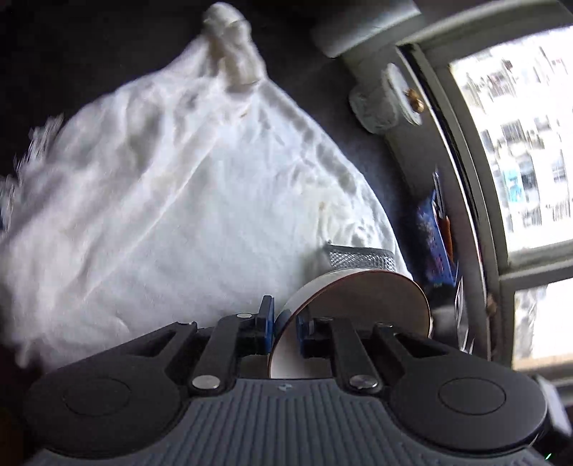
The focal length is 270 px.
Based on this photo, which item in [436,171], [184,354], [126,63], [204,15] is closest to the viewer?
[184,354]

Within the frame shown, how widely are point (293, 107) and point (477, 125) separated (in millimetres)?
411

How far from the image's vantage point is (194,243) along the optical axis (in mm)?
151

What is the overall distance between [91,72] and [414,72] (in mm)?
459

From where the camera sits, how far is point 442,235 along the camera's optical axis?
1.345ft

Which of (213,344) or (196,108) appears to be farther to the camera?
(196,108)

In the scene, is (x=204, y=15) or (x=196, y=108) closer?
(x=196, y=108)

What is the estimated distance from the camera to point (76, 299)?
98 millimetres

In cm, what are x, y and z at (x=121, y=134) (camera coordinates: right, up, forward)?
(-9.0, 5.8, 12.0)

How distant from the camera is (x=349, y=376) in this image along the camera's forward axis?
0.063 m

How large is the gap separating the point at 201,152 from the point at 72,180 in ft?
0.268

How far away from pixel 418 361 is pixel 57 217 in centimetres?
15.5

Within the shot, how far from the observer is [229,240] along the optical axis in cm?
16.8

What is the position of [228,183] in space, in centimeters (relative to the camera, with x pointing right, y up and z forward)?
(-3.7, 3.8, 17.4)

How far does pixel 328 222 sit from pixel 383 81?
220 millimetres

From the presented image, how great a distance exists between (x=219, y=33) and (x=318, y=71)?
17.9 cm

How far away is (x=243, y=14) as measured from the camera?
22.6 centimetres

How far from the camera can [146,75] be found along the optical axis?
0.135 meters

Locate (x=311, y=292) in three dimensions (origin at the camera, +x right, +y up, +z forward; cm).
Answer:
(1.4, -2.6, 13.0)

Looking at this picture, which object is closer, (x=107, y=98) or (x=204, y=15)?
(x=107, y=98)

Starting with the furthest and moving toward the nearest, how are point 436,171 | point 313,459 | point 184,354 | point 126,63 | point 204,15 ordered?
point 436,171 > point 204,15 > point 126,63 > point 184,354 > point 313,459

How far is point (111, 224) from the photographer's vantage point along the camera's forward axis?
115 mm

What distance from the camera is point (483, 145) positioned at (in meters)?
0.393
